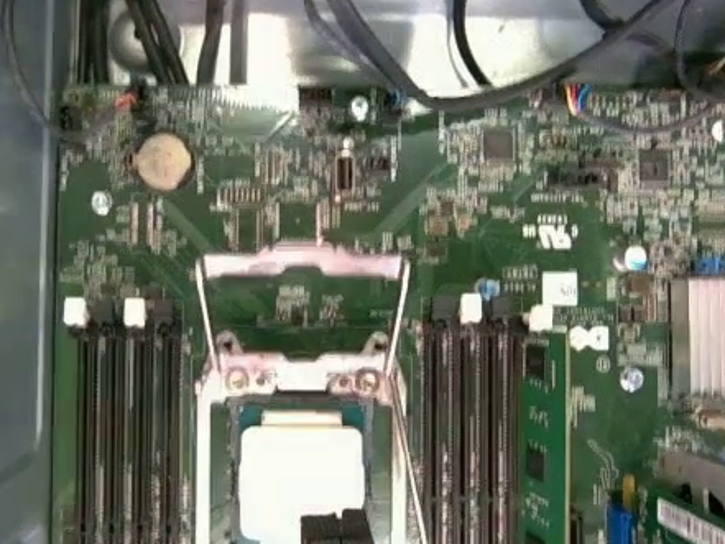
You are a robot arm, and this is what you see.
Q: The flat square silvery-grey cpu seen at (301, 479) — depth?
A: 22.6 cm
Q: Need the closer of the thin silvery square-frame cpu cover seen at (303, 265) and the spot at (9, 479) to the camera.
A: the spot at (9, 479)
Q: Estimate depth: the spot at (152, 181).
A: 22.8 cm
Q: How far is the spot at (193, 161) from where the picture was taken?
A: 23.3 cm
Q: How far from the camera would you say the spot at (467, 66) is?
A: 25.1 cm
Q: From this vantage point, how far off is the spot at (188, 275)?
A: 23.3 cm
